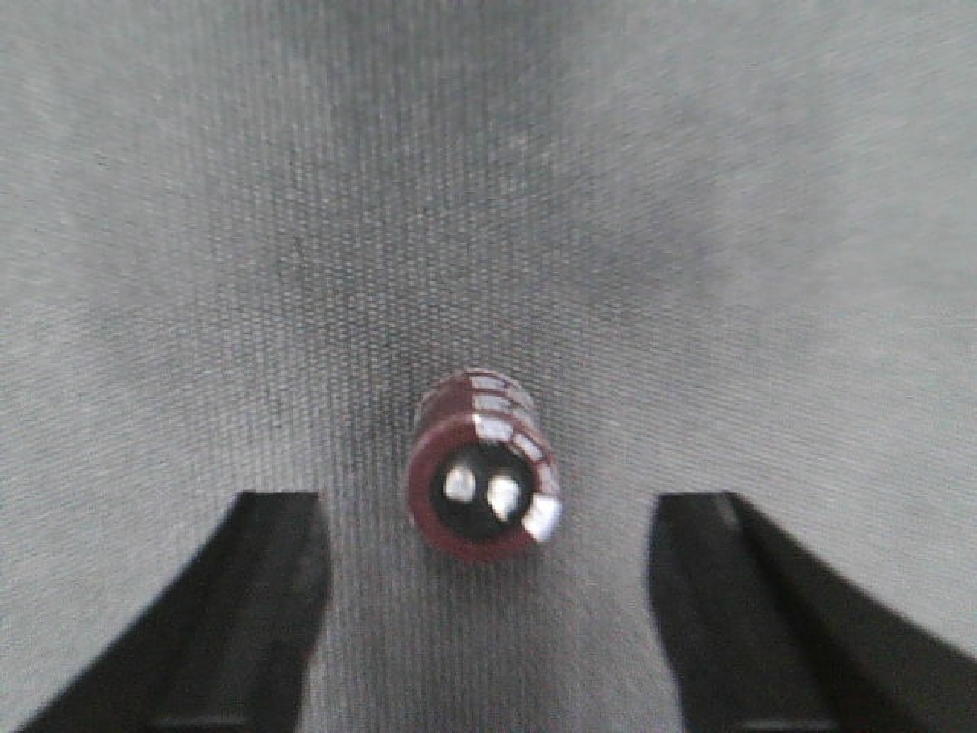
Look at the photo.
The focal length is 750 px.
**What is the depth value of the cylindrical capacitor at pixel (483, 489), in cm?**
about 12.2 cm

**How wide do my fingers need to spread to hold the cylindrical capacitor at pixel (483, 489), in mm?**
about 25 mm

